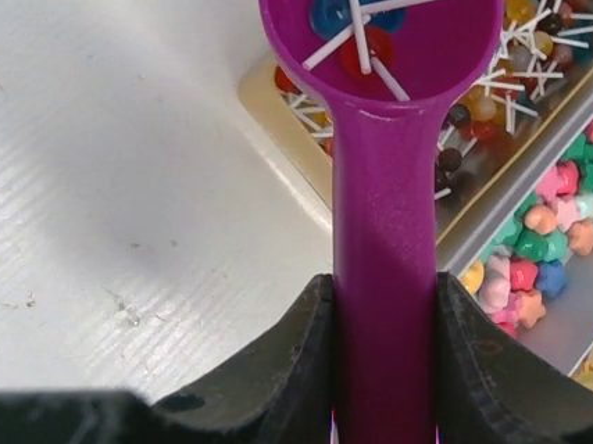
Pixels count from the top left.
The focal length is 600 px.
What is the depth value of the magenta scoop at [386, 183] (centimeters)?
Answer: 12.7 cm
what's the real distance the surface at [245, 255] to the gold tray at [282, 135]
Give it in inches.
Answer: 2.5 in
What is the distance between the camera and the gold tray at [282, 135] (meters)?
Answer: 0.283 m
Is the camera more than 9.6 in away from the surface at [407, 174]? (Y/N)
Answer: N
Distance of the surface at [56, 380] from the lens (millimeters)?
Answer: 279 mm
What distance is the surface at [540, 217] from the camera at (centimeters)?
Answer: 34.2 cm
